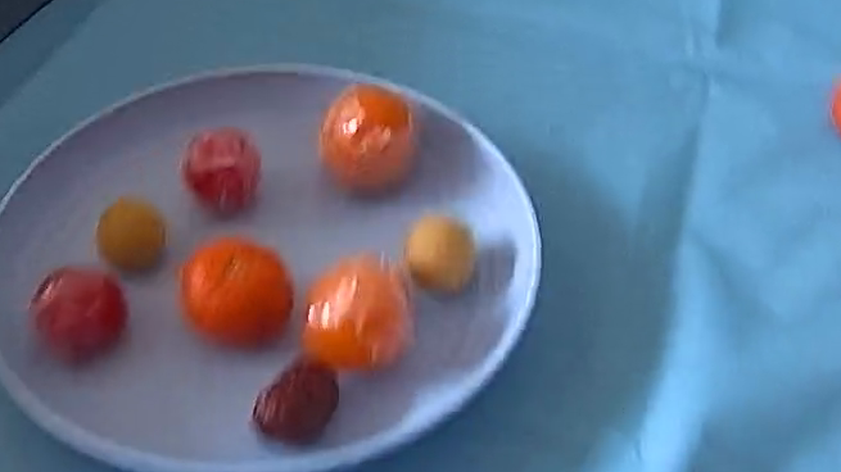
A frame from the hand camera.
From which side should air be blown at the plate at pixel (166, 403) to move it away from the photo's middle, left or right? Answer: right
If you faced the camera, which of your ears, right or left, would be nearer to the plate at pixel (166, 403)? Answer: right
